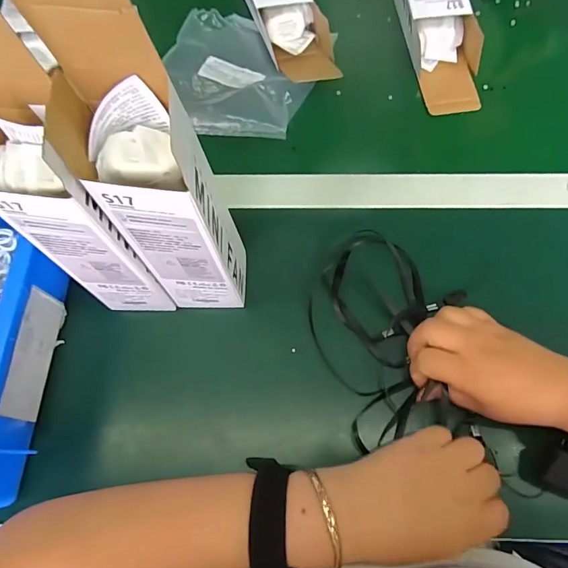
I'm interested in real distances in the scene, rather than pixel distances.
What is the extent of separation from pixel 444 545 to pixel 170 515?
0.184 m

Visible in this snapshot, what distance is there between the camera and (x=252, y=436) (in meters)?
0.347

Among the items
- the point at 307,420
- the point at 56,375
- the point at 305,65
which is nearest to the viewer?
the point at 307,420

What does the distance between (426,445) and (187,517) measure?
0.576 feet

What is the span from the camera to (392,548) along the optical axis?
230mm

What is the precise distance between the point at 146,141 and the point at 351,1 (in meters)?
0.449

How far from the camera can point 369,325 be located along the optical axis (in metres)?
0.365

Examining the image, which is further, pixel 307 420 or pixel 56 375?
pixel 56 375

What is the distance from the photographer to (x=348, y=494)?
0.798ft

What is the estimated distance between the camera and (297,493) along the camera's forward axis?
23.4 cm

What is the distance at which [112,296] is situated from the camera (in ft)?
1.208

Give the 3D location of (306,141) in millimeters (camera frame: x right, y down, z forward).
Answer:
(30, -164, 501)

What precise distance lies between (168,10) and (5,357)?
631 millimetres

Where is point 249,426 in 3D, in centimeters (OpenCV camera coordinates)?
(-2.9, 12.7, 35.2)

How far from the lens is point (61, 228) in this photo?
27.0 cm

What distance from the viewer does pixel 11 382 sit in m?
0.325

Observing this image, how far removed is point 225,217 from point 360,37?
0.346m

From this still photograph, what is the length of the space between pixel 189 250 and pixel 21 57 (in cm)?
12.8

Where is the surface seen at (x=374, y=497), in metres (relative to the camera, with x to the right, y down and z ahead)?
(0.058, 0.137, 0.243)

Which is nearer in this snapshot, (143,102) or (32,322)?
(143,102)

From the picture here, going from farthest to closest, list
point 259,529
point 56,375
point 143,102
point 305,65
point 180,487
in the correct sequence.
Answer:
1. point 305,65
2. point 56,375
3. point 180,487
4. point 143,102
5. point 259,529

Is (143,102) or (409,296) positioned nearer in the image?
(143,102)

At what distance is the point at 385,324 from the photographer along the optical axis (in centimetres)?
36.4
